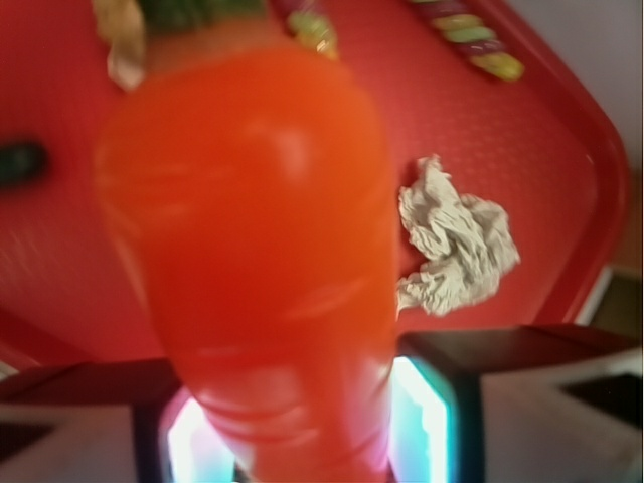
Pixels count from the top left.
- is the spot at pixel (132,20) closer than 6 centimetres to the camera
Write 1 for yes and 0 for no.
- 0
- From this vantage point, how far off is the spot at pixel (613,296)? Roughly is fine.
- 23 centimetres
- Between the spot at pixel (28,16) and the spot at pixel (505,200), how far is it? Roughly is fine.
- 27 centimetres
